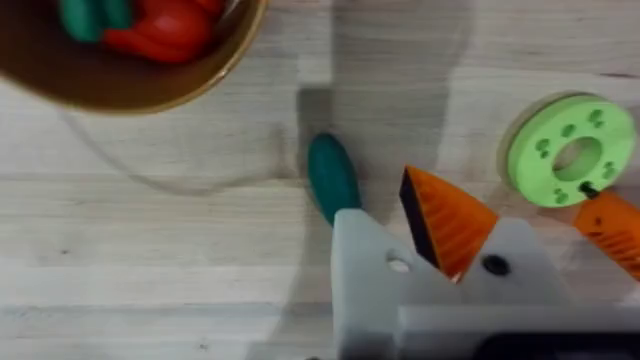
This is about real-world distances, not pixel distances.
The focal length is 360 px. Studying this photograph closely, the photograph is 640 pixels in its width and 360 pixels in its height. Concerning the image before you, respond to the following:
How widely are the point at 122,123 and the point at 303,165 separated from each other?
0.13 meters

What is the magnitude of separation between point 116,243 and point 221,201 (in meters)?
0.09

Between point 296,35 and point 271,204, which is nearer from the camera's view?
point 296,35

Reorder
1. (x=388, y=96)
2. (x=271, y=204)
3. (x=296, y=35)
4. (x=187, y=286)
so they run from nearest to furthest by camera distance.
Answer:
(x=296, y=35)
(x=388, y=96)
(x=271, y=204)
(x=187, y=286)

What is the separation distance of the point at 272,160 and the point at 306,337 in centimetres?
17.5

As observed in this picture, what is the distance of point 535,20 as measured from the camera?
253 millimetres

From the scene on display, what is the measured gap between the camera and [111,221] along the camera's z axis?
11.22 inches

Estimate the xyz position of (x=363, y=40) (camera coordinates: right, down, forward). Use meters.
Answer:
(0.032, -0.098, 0.250)

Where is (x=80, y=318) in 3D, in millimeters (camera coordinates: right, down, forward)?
(-204, 116, 313)

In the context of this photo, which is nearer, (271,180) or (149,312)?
(271,180)

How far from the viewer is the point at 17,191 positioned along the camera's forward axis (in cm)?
27.1

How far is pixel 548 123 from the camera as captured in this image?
26.7 centimetres

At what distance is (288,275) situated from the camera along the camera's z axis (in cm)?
31.5

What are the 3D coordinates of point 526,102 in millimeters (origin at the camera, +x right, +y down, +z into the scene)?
(158, -61, 275)

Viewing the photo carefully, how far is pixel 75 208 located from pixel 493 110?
327 millimetres

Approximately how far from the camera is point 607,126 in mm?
274

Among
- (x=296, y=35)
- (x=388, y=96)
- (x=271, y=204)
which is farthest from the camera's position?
(x=271, y=204)

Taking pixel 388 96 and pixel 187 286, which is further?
pixel 187 286

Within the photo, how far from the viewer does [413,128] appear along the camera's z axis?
0.904 ft

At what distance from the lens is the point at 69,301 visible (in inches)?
12.08

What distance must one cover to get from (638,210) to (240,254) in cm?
31.5

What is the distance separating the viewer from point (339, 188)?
0.838 ft

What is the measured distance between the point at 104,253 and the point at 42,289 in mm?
64
